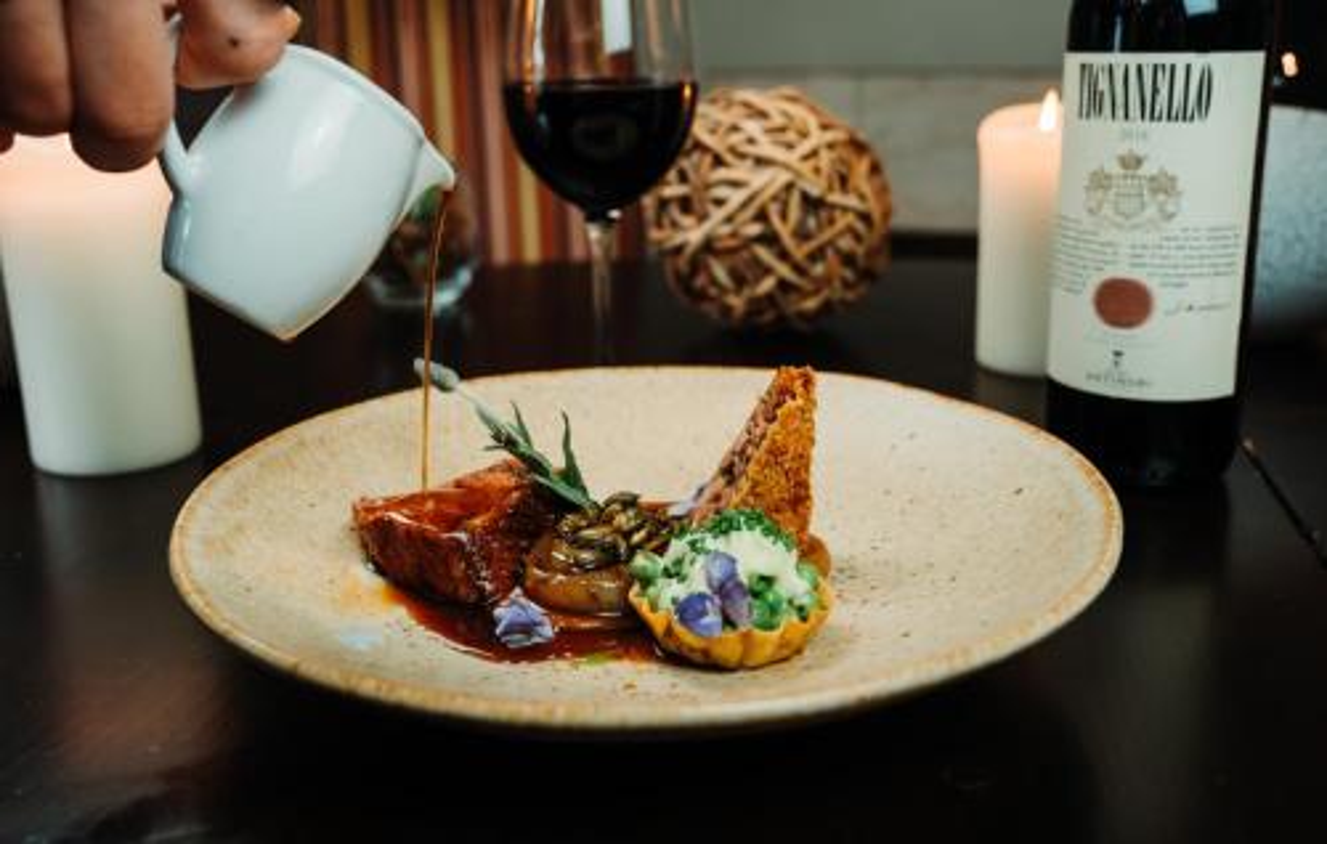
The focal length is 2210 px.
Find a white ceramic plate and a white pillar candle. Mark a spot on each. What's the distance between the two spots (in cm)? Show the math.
White ceramic plate: pixel (887, 521), depth ≈ 72.4 cm
White pillar candle: pixel (1017, 234), depth ≈ 91.5 cm
Gap across the image ≈ 13.2 cm
Depth gap = 91.5 - 72.4 = 19.1 cm
Distance = √(gap across the image² + depth gap²) = √(13.2² + 19.1²) = 23.2 cm
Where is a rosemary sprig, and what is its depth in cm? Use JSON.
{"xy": [518, 439], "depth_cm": 70.4}
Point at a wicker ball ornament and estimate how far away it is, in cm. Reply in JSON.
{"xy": [770, 211], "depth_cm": 94.9}
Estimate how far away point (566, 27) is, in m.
0.875
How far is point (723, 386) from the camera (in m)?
0.815
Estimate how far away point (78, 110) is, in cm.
55.6
